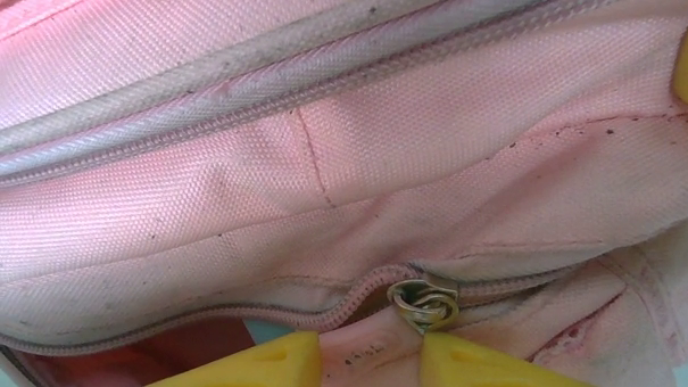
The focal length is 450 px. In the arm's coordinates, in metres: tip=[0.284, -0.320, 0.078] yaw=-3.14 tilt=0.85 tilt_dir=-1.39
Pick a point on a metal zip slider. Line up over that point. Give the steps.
Metal zip slider: at (422, 302)
Where the gripper would land: (368, 353)
Gap right in the picture ~ 0.012 m
Gap up in the picture ~ 0.010 m
Picture right, in the arm's axes = (cos(yaw), sin(yaw)) = (cos(-3.14), sin(-3.14)) = (-1.000, -0.002)
Picture up, in the arm's axes = (-sin(yaw), cos(yaw)) = (0.002, -1.000)
Move = gap right * picture right + gap up * picture up = 0.012 * (-1.000, -0.002) + 0.010 * (0.002, -1.000) = (-0.012, -0.010) m
New position = tip + move = (0.284, -0.320) + (-0.012, -0.010) = (0.272, -0.330) m
Length of the move = sqrt((-0.012)**2 + (-0.010)**2) = 0.016 m
Lined up already (within 0.02 m)? 0.016 < 0.02, so yes
